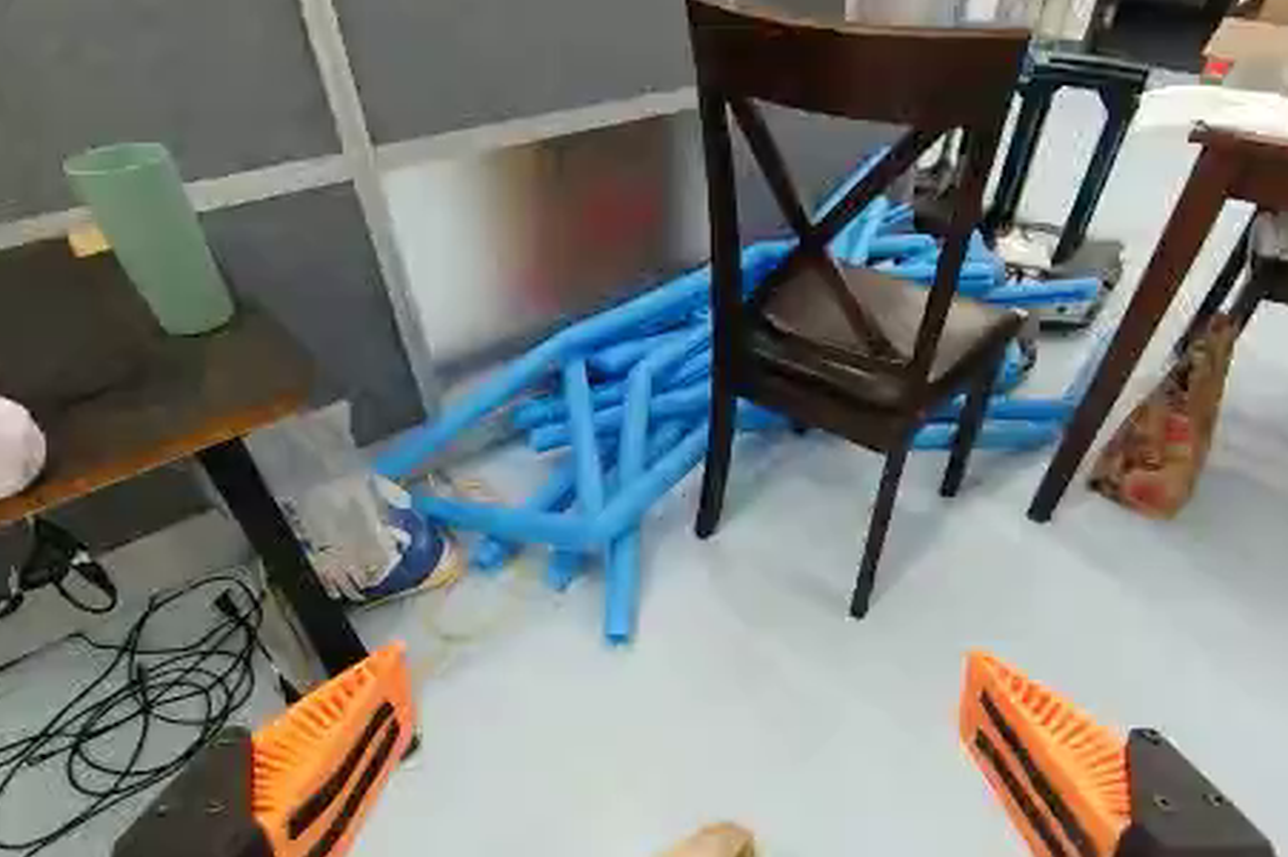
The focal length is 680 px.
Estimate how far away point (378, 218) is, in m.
1.178
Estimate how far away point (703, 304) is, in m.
1.781
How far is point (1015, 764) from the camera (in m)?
0.152
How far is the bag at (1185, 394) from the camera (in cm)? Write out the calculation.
Actual size: about 46.3 cm
Endpoints: (1130, 505), (1226, 314)
Size in the image = sqrt((1226 - 1130)^2 + (505 - 314)^2) = 214 px
Depth = focal length * actual size / size in the image = 680 * 46.3 / 214 = 147.1 cm
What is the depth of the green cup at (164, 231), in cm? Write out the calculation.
Actual size: about 8.3 cm
Endpoints: (117, 256), (196, 216)
Size in the image = sqrt((196 - 117)^2 + (256 - 216)^2) = 89 px
Depth = focal length * actual size / size in the image = 680 * 8.3 / 89 = 63.4 cm
